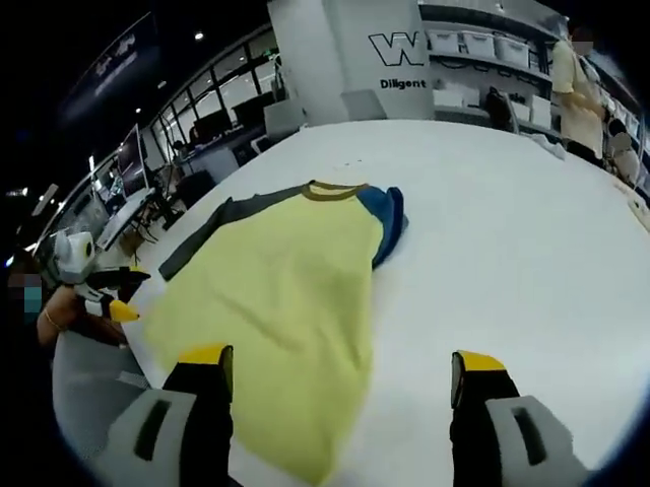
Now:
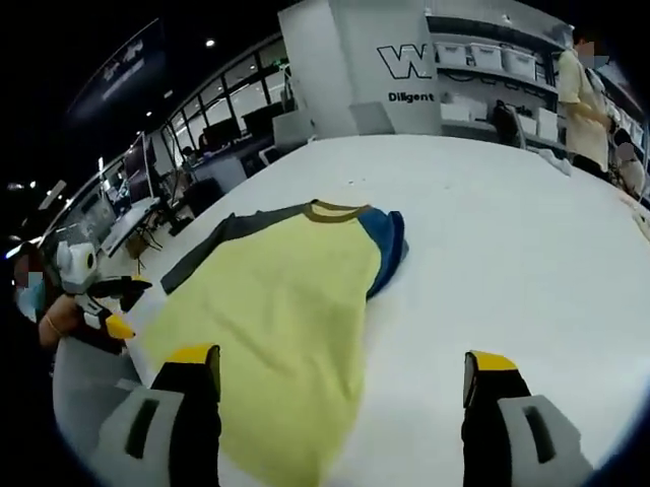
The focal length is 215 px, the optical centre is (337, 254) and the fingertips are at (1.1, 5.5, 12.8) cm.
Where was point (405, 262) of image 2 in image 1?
[406, 235]
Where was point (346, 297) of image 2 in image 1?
[352, 267]
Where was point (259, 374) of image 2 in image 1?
[266, 352]
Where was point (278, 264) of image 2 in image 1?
[280, 242]
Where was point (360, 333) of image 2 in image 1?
[367, 301]
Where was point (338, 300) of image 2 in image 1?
[344, 270]
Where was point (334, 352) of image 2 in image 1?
[342, 320]
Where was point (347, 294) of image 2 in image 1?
[352, 265]
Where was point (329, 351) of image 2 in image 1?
[337, 319]
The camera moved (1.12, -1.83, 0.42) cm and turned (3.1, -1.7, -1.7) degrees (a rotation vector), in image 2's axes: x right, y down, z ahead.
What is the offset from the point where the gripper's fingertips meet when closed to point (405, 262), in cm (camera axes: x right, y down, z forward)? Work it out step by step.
Match in image 1: (406, 235)
Lens distortion: too large to triangulate
Estimated depth ≈ 27.5 cm
Right of the camera ≈ 9.0 cm
Down from the camera ≈ 1.1 cm
From the fingertips = (right, down, depth) - fingertips = (9.0, 1.1, 27.5) - (1.1, 5.5, 12.8) = (7.9, -4.4, 14.7) cm
Between the fingers? no
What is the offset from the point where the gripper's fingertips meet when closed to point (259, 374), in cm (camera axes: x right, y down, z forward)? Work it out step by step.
Match in image 1: (266, 352)
Lens distortion: too large to triangulate
Estimated depth ≈ 18.9 cm
Right of the camera ≈ -8.2 cm
Down from the camera ≈ 12.7 cm
From the fingertips = (right, down, depth) - fingertips = (-8.2, 12.7, 18.9) - (1.1, 5.5, 12.8) = (-9.3, 7.2, 6.1) cm
Between the fingers? no
